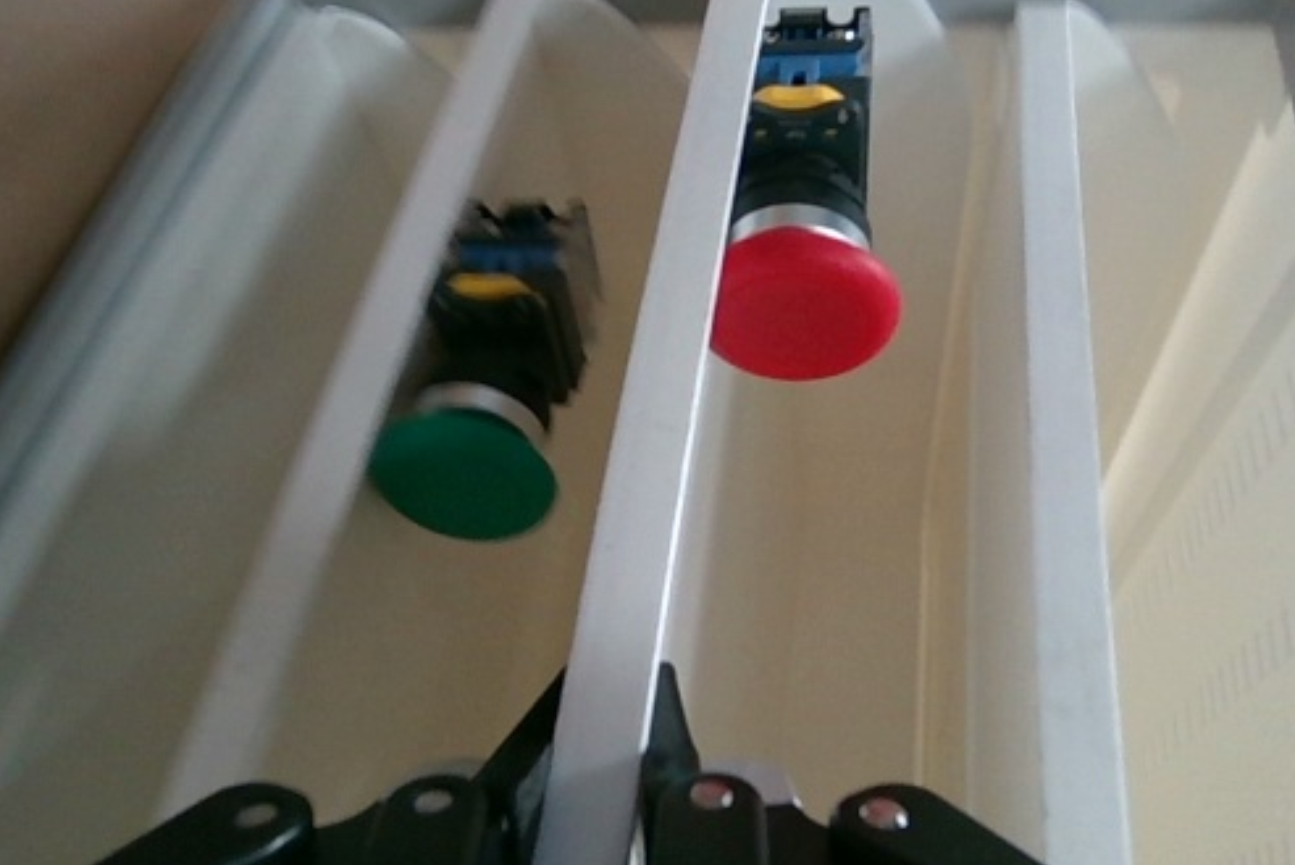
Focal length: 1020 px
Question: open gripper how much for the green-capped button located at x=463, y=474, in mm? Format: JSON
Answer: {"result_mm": 38}

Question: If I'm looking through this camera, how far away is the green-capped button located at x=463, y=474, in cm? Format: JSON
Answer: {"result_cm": 20.9}

